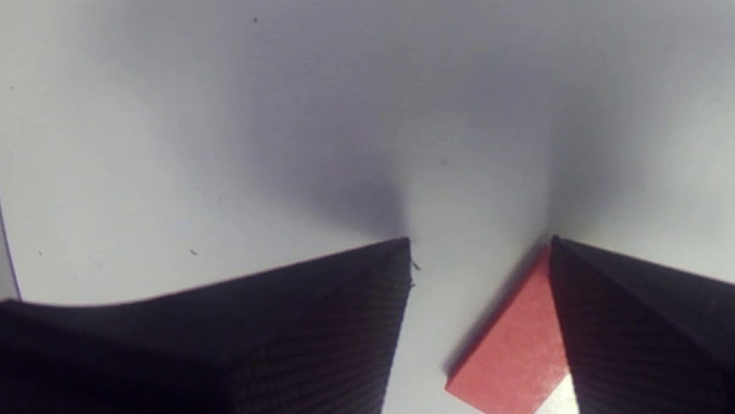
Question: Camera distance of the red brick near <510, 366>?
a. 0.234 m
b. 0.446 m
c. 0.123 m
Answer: c. 0.123 m

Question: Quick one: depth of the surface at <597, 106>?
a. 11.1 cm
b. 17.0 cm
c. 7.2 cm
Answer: a. 11.1 cm

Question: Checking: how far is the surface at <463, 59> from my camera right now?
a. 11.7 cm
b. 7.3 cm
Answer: a. 11.7 cm

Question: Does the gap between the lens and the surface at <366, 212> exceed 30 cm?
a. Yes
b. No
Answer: b. No

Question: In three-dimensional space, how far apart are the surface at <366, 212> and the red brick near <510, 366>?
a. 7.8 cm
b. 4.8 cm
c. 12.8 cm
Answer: b. 4.8 cm

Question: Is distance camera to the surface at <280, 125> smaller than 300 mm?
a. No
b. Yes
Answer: b. Yes

